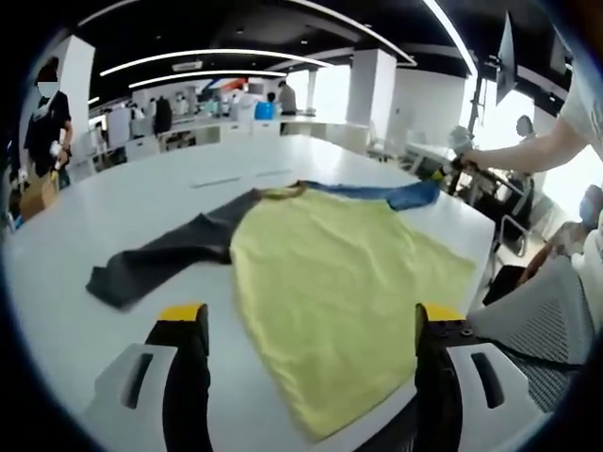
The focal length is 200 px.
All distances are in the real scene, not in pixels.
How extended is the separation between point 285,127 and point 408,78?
136.27 inches

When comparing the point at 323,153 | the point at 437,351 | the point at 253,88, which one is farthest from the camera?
the point at 253,88

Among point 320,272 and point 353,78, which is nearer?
point 320,272

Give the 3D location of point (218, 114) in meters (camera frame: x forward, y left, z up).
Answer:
(4.381, 2.453, 2.874)

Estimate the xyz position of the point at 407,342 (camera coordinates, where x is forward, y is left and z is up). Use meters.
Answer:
(0.168, -0.105, -0.129)

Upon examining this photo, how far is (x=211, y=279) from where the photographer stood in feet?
0.735

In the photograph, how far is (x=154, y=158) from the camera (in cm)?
68.7

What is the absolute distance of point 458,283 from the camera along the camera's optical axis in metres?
0.239

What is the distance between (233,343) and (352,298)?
5.64 inches

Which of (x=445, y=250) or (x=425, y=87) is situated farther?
(x=425, y=87)

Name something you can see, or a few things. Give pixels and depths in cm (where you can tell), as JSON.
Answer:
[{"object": "dark grey sleeve", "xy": [174, 250], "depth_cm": 23.6}, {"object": "white table", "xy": [170, 187], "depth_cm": 43.8}, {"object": "mesh chair", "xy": [546, 320]}, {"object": "blue sleeve", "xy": [377, 193], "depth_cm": 49.5}, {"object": "person", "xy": [45, 122]}]

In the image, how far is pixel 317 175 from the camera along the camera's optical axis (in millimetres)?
576

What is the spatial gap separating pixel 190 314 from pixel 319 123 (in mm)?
3240

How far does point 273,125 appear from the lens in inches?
92.20

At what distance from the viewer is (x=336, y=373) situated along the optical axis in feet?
0.467

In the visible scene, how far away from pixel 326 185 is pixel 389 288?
12.74 inches

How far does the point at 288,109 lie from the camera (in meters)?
4.166

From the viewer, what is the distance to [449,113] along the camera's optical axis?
124.91 inches
